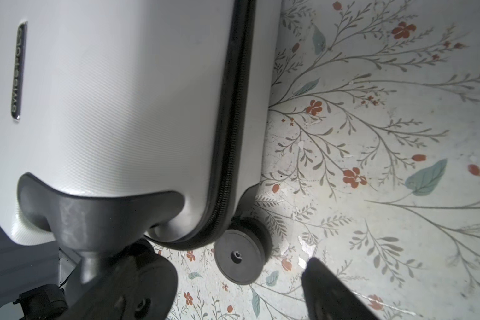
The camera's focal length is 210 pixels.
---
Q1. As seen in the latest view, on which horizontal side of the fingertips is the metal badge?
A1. left

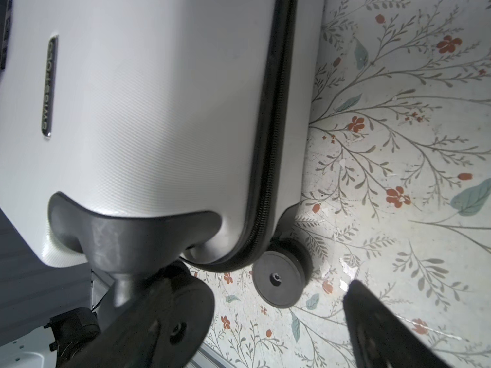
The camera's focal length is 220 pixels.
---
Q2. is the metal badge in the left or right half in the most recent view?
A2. left

